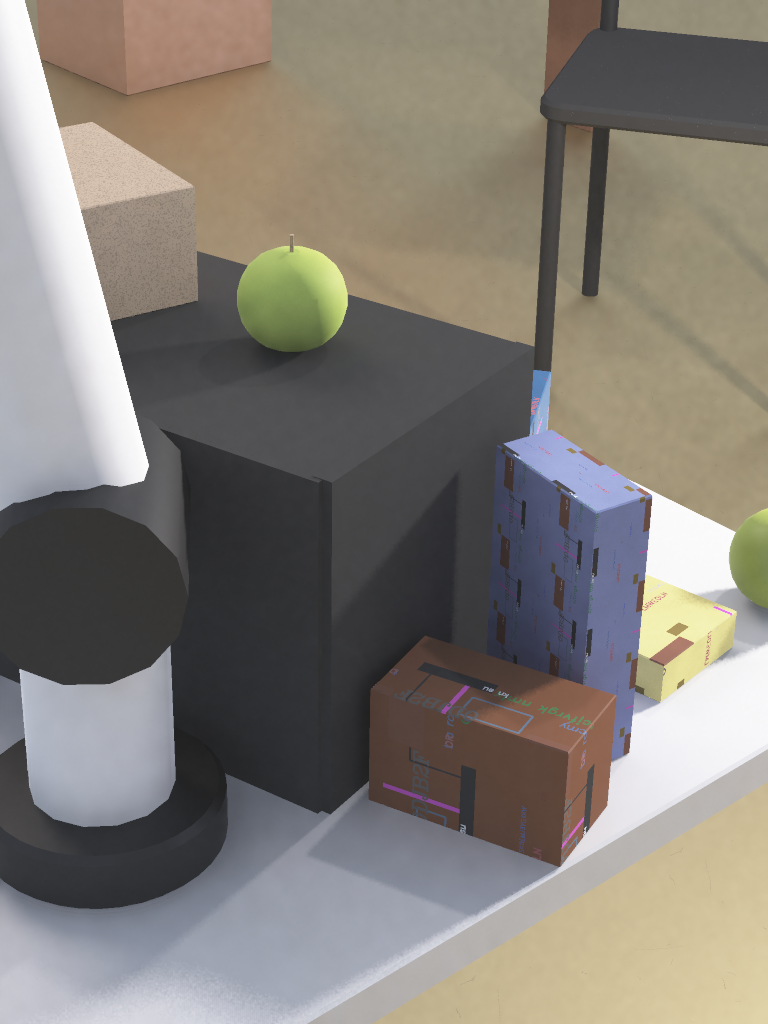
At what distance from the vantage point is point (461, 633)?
48.69 inches

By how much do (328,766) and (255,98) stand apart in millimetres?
3486

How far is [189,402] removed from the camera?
1.14 m

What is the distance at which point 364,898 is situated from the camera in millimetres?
1102

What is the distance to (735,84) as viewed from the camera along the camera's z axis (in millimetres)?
3120

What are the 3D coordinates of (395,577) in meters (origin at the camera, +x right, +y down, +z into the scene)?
(0.006, 0.036, 1.147)

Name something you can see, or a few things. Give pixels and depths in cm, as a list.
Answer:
- box (491, 749): 111.4 cm

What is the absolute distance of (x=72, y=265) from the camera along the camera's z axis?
96.0 centimetres

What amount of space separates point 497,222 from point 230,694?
9.157 feet

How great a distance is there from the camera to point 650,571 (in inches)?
55.11

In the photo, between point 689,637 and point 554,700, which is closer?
point 554,700

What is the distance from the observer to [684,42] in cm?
330.3

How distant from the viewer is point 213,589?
1.14 meters

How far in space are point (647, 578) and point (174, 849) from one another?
0.40m

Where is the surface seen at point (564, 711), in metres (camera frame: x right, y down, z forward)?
(0.097, 0.107, 1.122)

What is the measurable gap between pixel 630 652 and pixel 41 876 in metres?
0.35

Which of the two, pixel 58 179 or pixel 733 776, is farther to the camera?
pixel 733 776
